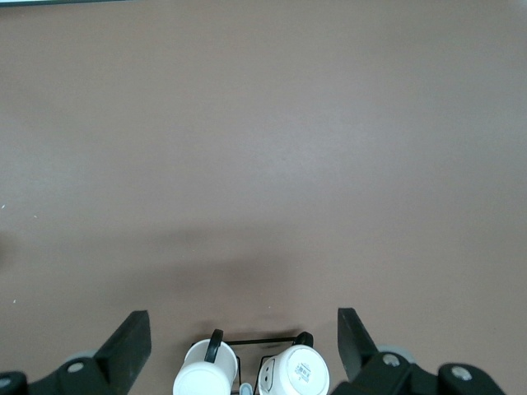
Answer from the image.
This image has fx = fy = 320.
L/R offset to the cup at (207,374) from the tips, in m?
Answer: left by 0.074 m
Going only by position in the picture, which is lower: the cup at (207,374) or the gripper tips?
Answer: the cup at (207,374)
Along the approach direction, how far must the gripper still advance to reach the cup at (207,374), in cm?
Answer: 29.3 cm
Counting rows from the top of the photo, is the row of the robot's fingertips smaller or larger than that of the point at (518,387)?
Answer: smaller
